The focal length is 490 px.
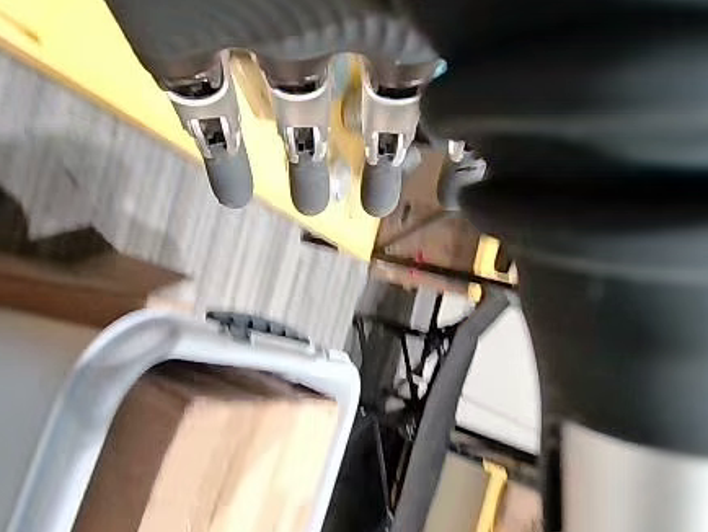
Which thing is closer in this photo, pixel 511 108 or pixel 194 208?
pixel 511 108

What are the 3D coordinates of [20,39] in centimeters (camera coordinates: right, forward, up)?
(-29.6, 43.8, 20.0)

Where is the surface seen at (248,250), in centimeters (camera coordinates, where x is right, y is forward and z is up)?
(-24.2, 113.1, 3.4)

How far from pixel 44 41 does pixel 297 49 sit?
0.487m

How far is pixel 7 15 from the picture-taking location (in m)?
0.424

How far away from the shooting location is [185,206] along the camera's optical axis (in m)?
0.926

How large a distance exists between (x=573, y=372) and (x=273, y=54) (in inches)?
3.00

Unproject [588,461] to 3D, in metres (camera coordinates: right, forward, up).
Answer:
(0.031, 0.066, -0.026)

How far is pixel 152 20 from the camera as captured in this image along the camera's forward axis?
0.084 metres

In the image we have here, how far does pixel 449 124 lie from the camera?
0.065 meters

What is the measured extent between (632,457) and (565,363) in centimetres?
1.3

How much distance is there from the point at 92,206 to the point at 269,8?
779mm

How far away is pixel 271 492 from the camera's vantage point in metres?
0.446

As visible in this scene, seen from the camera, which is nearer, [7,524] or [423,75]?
[423,75]

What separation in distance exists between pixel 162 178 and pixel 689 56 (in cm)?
90.5

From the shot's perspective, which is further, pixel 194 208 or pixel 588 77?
pixel 194 208

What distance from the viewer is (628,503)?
0.062 meters

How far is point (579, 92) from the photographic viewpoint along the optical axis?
1.91 inches

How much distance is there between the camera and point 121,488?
283 millimetres

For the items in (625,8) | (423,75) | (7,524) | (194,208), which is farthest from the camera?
(194,208)

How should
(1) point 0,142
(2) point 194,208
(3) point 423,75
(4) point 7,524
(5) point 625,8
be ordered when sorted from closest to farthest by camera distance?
1. (5) point 625,8
2. (3) point 423,75
3. (4) point 7,524
4. (1) point 0,142
5. (2) point 194,208

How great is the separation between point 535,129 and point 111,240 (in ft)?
2.790

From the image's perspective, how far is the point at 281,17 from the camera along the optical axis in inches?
3.20
